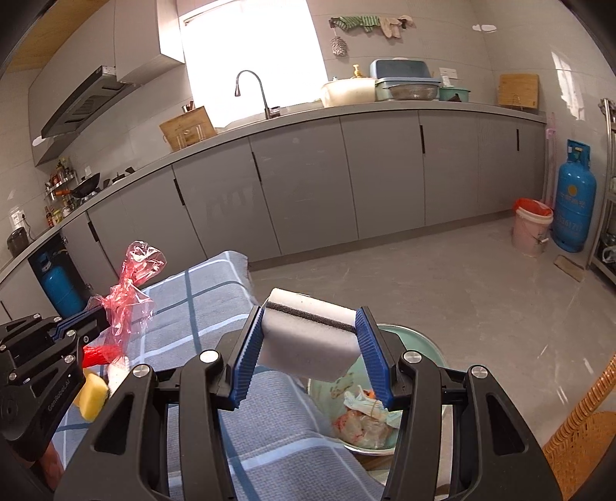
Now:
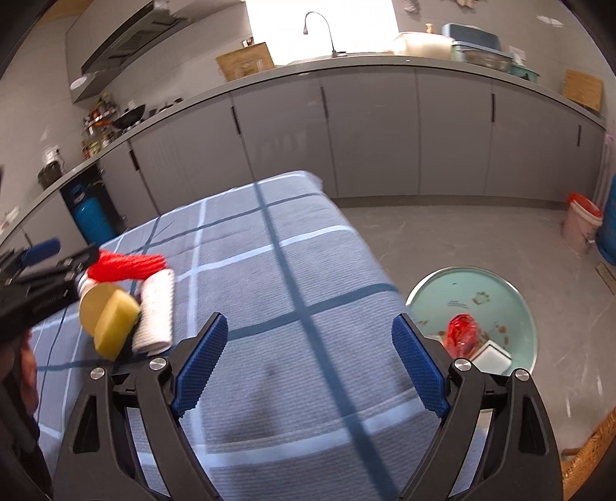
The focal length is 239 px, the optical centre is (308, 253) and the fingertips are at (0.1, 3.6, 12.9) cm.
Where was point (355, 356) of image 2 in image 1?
[237, 420]
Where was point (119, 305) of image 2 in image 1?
[93, 384]
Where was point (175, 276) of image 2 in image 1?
[129, 361]
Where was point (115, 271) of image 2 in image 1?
[87, 359]
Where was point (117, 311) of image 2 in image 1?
[92, 389]
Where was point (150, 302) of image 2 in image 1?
[114, 382]
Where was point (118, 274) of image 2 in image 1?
[89, 361]
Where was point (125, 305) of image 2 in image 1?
[97, 384]
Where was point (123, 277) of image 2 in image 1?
[93, 363]
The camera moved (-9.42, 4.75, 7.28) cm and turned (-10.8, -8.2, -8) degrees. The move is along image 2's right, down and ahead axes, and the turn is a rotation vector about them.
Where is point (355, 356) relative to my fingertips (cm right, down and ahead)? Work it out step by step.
Same point in image 1: (237, 420)
Lens distortion: too large to triangulate
Depth ≈ 15.4 cm
Right of the camera ≈ 3.3 cm
Down from the camera ≈ 7.2 cm
Offset = (right, down, depth) - fingertips = (3.3, 7.2, 15.4) - (0.1, 3.6, 12.9) = (3.2, 3.6, 2.5) cm
If I closed now, would that point be between the fingertips? no
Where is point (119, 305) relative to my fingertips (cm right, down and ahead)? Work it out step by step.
Same point in image 1: (93, 384)
Lens distortion: too large to triangulate
Depth ≈ 17.6 cm
Right of the camera ≈ -18.7 cm
Down from the camera ≈ 5.1 cm
Offset = (right, down, depth) - fingertips = (-18.7, 5.1, 17.6) - (0.1, 3.6, 12.9) = (-18.8, 1.5, 4.7) cm
If I closed now, would that point be between the fingertips? no
